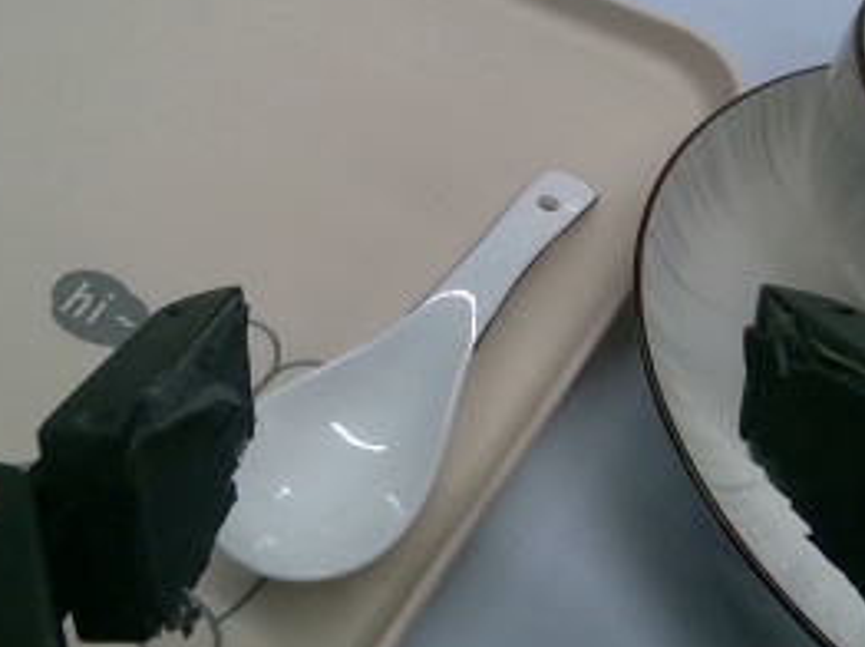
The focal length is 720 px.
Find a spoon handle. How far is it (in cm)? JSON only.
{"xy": [559, 199], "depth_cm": 20.2}
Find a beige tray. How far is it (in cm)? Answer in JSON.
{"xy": [236, 90], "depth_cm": 23.6}
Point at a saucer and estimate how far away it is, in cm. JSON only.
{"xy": [727, 232], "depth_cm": 18.9}
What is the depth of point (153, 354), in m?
0.08
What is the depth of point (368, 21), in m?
0.25
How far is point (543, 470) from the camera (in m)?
0.17
